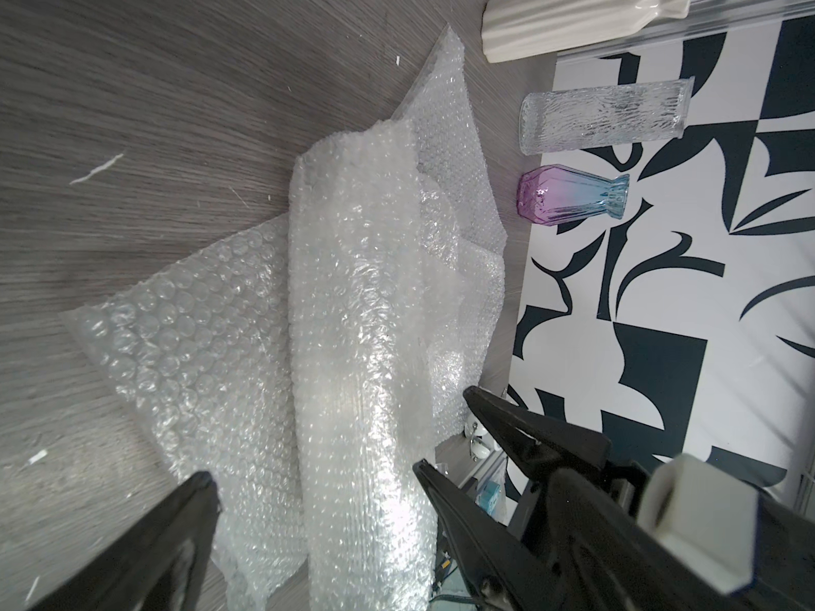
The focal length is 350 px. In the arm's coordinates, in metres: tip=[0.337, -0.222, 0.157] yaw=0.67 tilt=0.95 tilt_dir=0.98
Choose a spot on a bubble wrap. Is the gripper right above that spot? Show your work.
Bubble wrap: pixel (355, 254)
Where the gripper would land: (173, 373)
Gap right in the picture: about 0.076 m
Gap up in the picture: about 0.051 m
Picture right, in the arm's axes = (cos(yaw), sin(yaw)) = (cos(0.67), sin(0.67)) = (0.784, 0.621)
Picture up, in the arm's axes = (-sin(yaw), cos(yaw)) = (-0.621, 0.784)
Move = gap right * picture right + gap up * picture up = 0.076 * (0.784, 0.621) + 0.051 * (-0.621, 0.784) = (0.028, 0.087) m
New position = tip + move = (0.337, -0.222) + (0.028, 0.087) = (0.365, -0.135) m
Distance to move = sqrt(0.028^2 + 0.087^2) = 0.091 m
Lined up (within 0.02 m)? 0.091 >= 0.02, so no
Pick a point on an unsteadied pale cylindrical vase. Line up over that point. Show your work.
Unsteadied pale cylindrical vase: pixel (527, 29)
Where the gripper would land: (173, 373)
Gap right in the picture: about 0.352 m
Gap up in the picture: about 0.246 m
Picture right, in the arm's axes = (cos(yaw), sin(yaw)) = (cos(0.67), sin(0.67)) = (0.784, 0.621)
Picture up, in the arm's axes = (-sin(yaw), cos(yaw)) = (-0.621, 0.784)
Move = gap right * picture right + gap up * picture up = 0.352 * (0.784, 0.621) + 0.246 * (-0.621, 0.784) = (0.123, 0.411) m
New position = tip + move = (0.337, -0.222) + (0.123, 0.411) = (0.460, 0.189) m
Distance to move = sqrt(0.123^2 + 0.411^2) = 0.429 m
Lined up before moving (within 0.02 m)? 0.429 >= 0.02, so no
